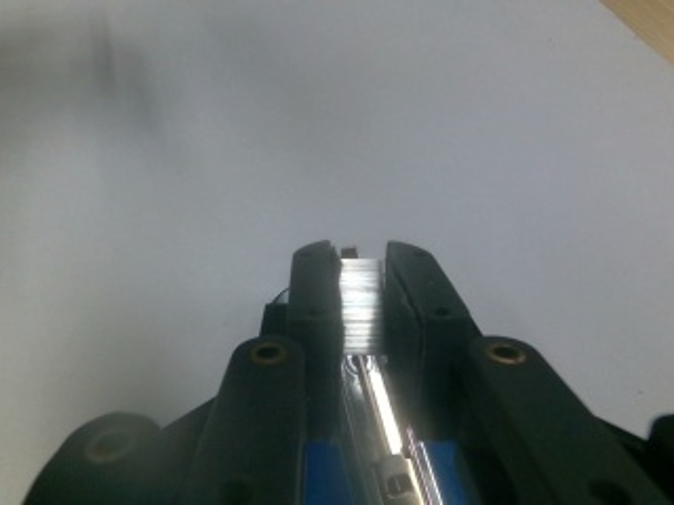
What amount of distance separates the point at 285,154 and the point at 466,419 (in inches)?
7.37

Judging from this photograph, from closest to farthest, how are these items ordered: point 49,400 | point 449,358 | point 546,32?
point 449,358 < point 49,400 < point 546,32

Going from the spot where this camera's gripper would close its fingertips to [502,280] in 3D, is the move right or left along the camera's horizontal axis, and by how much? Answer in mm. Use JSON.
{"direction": "right", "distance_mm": 65}

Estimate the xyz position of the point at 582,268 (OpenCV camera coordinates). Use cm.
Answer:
(10.5, 0.7, 20.1)

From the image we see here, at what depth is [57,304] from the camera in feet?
0.600

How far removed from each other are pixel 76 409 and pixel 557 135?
25.8 cm

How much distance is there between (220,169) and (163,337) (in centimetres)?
9.2

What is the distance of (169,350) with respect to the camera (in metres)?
0.173

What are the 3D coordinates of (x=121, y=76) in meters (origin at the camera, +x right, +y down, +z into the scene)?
(-0.131, -0.106, 0.270)

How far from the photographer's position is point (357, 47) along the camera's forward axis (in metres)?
0.293

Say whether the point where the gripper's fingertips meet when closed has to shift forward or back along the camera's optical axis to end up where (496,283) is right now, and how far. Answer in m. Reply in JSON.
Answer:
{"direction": "forward", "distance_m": 0.083}

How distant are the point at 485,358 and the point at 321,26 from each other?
0.964 feet

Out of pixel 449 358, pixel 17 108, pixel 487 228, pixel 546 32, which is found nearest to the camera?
pixel 449 358

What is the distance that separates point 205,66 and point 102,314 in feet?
0.561

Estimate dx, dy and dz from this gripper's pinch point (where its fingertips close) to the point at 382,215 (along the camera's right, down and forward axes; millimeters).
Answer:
(17, -24, 102)

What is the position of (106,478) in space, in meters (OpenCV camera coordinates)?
(-0.026, 0.026, 0.051)

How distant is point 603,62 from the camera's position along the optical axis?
0.289 metres

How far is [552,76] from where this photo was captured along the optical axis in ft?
0.917

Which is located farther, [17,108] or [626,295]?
[17,108]

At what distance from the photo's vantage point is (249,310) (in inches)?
7.25

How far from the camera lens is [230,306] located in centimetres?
18.5

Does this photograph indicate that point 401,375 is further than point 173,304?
No

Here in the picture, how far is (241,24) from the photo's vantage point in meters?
0.305

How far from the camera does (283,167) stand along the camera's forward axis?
23.0 cm

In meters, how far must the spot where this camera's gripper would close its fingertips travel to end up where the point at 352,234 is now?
0.096

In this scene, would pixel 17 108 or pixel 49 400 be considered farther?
pixel 17 108

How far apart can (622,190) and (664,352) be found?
0.085 meters
